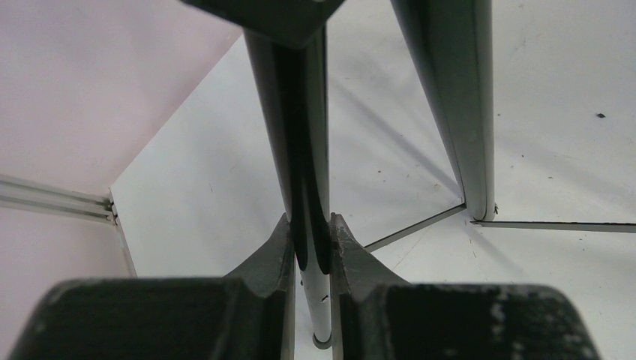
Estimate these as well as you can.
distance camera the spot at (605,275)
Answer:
0.220m
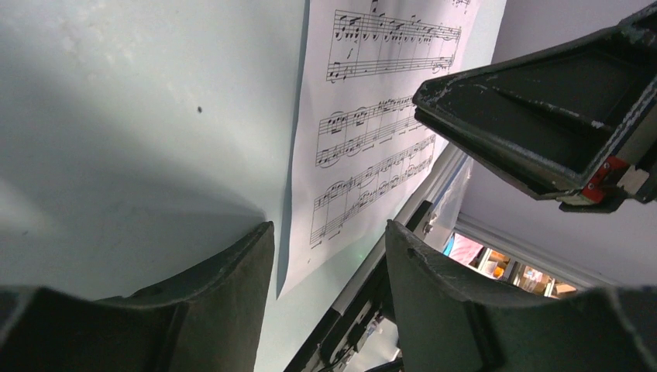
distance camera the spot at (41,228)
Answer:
0.077m
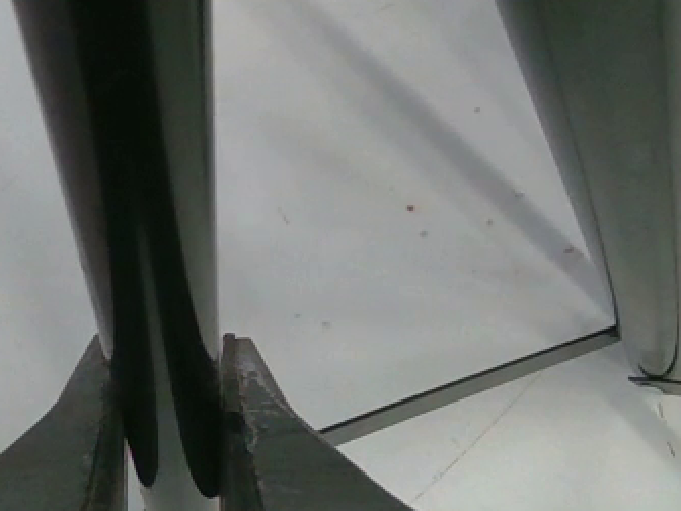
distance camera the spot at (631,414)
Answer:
0.279m
